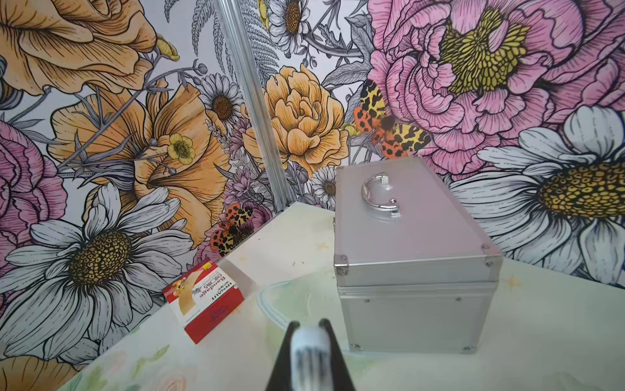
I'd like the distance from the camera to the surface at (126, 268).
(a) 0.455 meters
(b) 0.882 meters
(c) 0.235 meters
a
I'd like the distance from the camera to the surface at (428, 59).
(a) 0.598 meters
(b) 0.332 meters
b
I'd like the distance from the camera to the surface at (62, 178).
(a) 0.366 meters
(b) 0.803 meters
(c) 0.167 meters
a
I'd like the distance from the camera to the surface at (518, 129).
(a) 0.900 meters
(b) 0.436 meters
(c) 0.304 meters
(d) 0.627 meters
c
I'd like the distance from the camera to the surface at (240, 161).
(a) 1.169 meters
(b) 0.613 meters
b
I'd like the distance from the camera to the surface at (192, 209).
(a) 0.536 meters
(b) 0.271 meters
a
